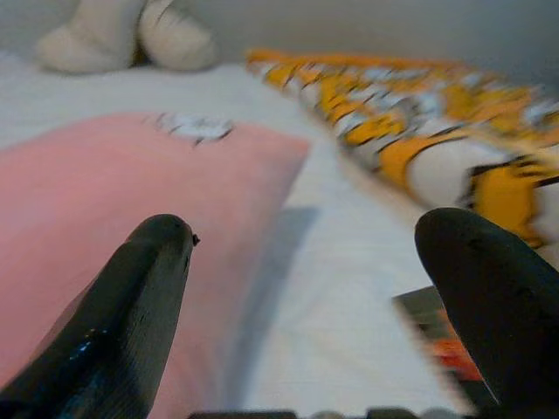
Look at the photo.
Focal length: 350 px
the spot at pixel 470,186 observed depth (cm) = 36.7
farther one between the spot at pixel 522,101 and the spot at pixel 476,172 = spot at pixel 522,101
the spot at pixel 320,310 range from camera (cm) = 29.5
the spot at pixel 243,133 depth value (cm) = 30.9
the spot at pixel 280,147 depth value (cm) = 31.4
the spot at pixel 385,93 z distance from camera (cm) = 79.9
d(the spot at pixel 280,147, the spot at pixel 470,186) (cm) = 20.5
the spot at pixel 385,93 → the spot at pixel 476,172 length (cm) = 49.0
